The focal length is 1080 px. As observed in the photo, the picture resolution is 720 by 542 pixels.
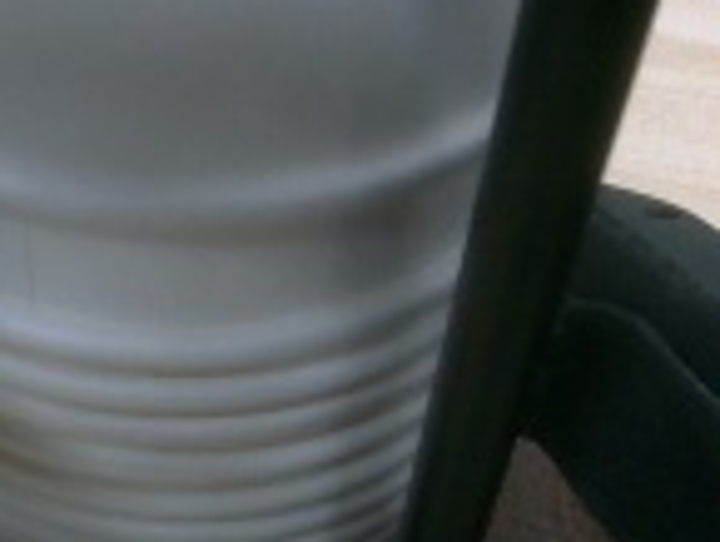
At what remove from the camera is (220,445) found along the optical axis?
0.084 m

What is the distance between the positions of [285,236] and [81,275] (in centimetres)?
1.4

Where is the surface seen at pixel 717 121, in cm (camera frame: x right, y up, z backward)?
(6.3, 2.8, -21.5)

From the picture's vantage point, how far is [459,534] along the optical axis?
85 millimetres

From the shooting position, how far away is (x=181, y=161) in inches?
2.62

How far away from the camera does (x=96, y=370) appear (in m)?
0.077

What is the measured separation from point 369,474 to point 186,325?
0.027m

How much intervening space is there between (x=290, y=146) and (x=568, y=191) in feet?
0.057

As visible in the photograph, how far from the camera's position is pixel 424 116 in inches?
2.78

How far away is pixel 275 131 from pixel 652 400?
0.110 ft

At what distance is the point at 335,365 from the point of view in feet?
0.268

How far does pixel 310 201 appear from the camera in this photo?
70 mm

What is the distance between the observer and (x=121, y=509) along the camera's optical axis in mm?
89

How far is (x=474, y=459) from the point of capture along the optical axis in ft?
0.250

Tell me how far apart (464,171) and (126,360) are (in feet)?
0.087

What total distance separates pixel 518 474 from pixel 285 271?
0.072 m

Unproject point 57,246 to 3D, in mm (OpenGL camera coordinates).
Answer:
(-20, 2, -70)

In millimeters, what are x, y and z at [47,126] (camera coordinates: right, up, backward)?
(-19, 9, -65)
